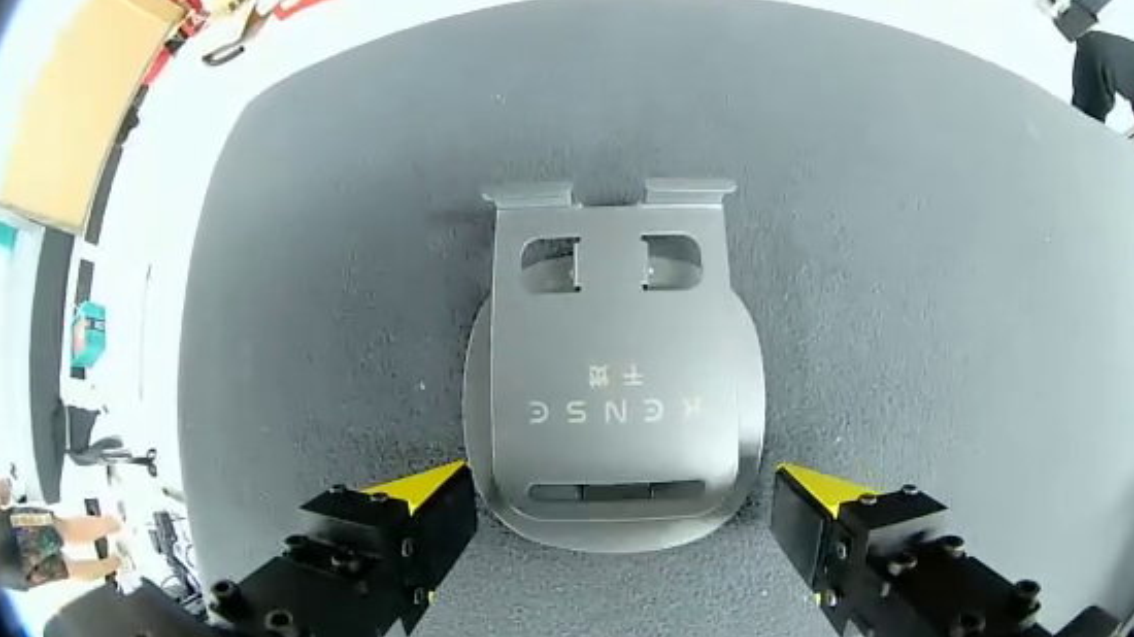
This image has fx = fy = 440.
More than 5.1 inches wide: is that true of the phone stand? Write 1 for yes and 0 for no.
0
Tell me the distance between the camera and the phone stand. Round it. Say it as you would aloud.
Four inches.
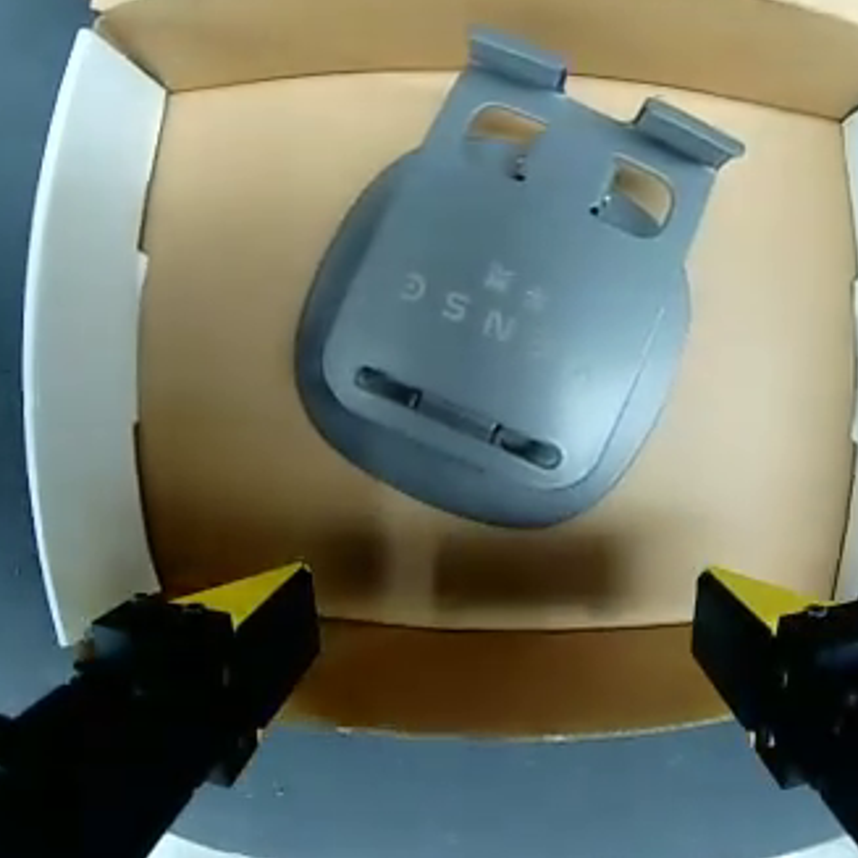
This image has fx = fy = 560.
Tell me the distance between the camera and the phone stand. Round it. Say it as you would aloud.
Four inches.
